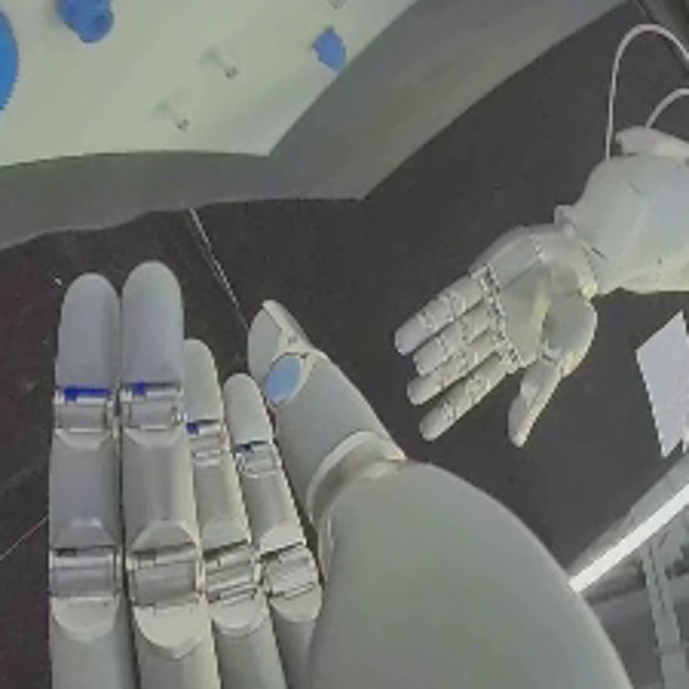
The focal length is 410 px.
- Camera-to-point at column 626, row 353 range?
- The point at column 626, row 353 sits about 1040 mm away.
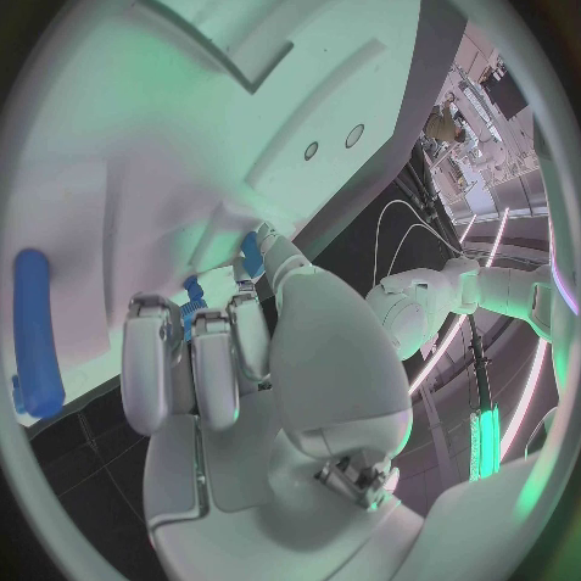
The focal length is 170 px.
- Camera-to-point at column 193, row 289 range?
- The point at column 193, row 289 sits about 129 mm away.
